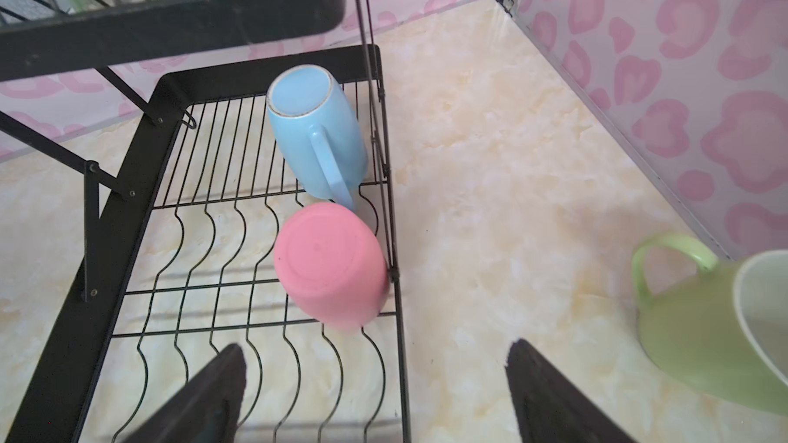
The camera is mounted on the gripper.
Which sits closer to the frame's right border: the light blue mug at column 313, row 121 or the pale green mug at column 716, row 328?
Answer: The pale green mug
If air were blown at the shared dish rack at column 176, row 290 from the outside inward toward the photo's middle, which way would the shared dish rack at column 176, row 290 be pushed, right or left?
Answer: Right
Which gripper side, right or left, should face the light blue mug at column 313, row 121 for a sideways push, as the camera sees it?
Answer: Left
